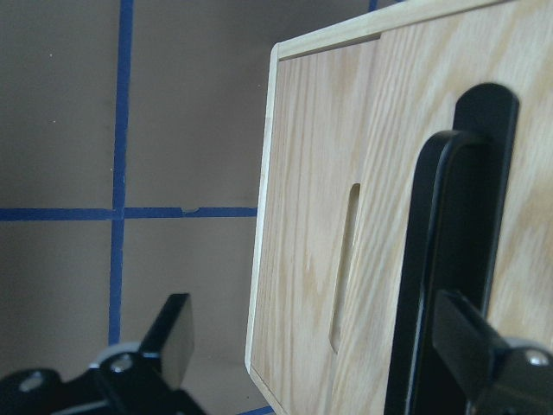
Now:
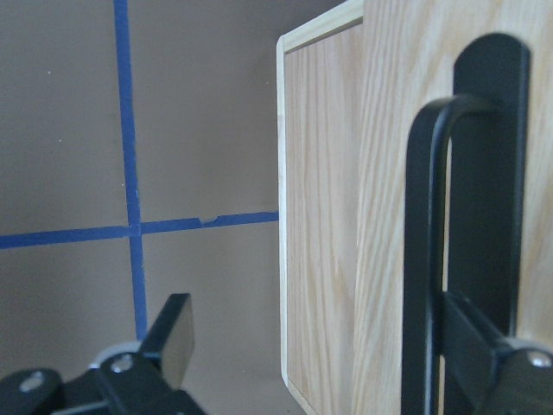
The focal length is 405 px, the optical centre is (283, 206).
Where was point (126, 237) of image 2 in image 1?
[109, 220]
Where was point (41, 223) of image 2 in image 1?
[26, 199]
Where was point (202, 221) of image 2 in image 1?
[184, 211]
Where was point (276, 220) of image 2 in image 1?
[253, 215]
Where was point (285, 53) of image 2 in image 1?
[279, 60]
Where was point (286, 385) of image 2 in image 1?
[248, 371]
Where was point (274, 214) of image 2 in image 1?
[252, 210]
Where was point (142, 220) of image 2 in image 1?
[126, 204]
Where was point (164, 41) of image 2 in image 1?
[164, 36]
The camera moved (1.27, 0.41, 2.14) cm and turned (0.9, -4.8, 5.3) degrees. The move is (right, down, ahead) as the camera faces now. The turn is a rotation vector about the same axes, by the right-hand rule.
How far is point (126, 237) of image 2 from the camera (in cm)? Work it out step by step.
Same point in image 1: (109, 220)
Lens distortion: small
With the camera's turn undone = (109, 220) rotated by (-0.9, 4.8, -5.3) degrees = (150, 240)
Parallax in x = 150 - 126 = 24 px
Pixels from centre = 150 - 283 = -133 px
Depth = (focal length * move right - pixels from centre * move ahead) / parallax = (405 * 1.27 - (-133) * 2.14) / 24 = (514.35 - (-284.62)) / 24 = 798.97 / 24 = 33.3 cm
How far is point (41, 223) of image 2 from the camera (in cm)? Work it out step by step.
Same point in image 1: (26, 199)
Lens distortion: small
With the camera's turn undone = (26, 199) rotated by (-0.9, 4.8, -5.3) degrees = (72, 227)
Parallax in x = 72 - 41 = 31 px
Pixels from centre = 72 - 283 = -211 px
Depth = (focal length * move right - pixels from centre * move ahead) / parallax = (405 * 1.27 - (-211) * 2.14) / 31 = (514.35 - (-451.54)) / 31 = 965.89 / 31 = 31.2 cm
